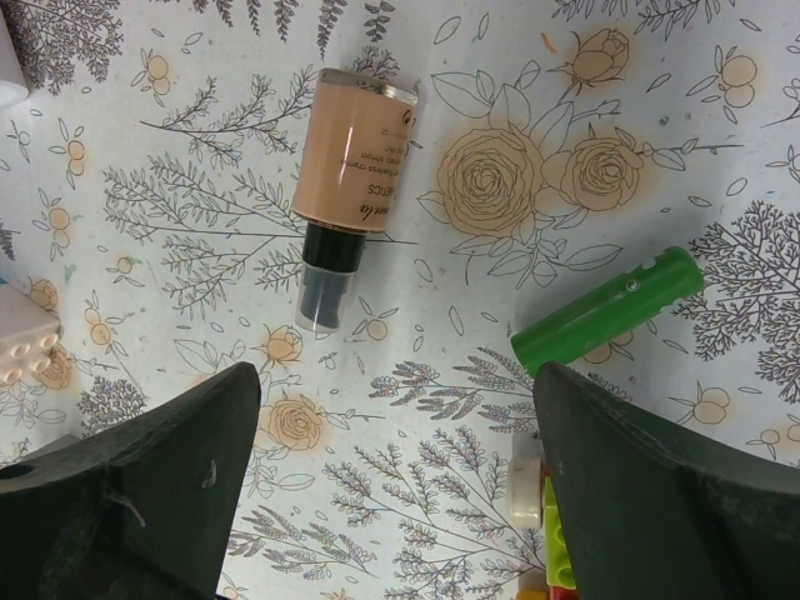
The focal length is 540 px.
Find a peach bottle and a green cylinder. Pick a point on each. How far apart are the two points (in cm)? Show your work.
Peach bottle: pixel (361, 109), depth ≈ 18.0 cm
Green cylinder: pixel (626, 300), depth ≈ 18.8 cm
Difference in the image plane ≈ 11.2 cm
Depth difference = 18.8 - 18.0 = 0.8 cm
Total distance = sqrt(difference in the image plane^2 + depth difference^2) = sqrt(11.2^2 + 0.8^2) = 11.2 cm
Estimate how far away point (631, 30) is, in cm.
18.3
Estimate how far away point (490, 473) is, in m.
0.235
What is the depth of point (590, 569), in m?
0.106
